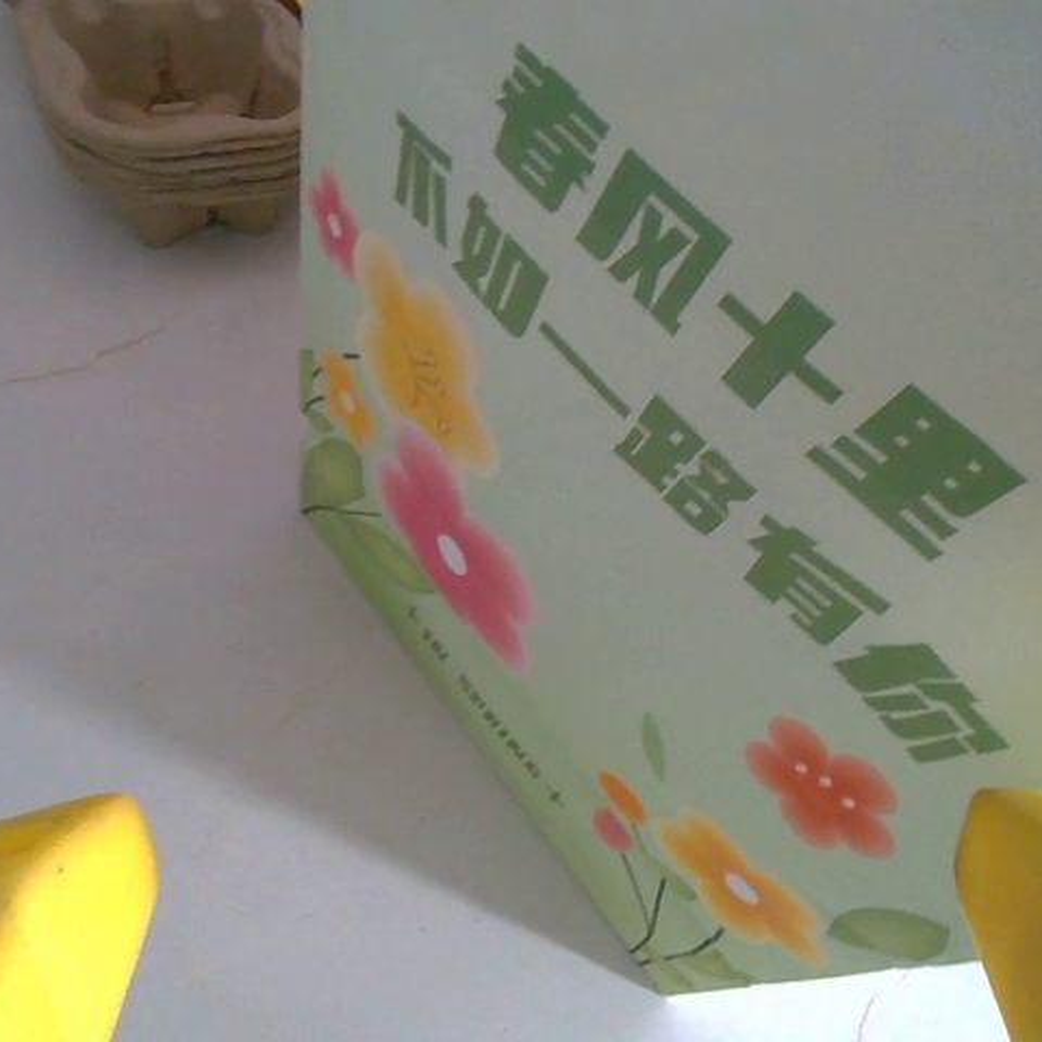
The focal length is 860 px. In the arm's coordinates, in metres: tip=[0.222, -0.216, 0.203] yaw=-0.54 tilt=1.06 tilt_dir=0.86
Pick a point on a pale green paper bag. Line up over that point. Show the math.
Pale green paper bag: pixel (767, 363)
Where the gripper would land: (370, 991)
Offset right in the picture ≈ 0.022 m
Offset up in the picture ≈ 0.053 m
Picture right, in the arm's axes = (cos(yaw), sin(yaw)) = (cos(-0.54), sin(-0.54)) = (0.858, -0.514)
Picture up, in the arm's axes = (-sin(yaw), cos(yaw)) = (0.514, 0.858)
Move = offset right × picture right + offset up × picture up = 0.022 × (0.858, -0.514) + 0.053 × (0.514, 0.858) = (0.046, 0.034) m
New position = tip + move = (0.222, -0.216) + (0.046, 0.034) = (0.268, -0.182) m
Length of the move = √(0.046² + 0.034²) = 0.057 m
Lined up before the move (within 0.02 m)? 0.057 ≥ 0.02, so no
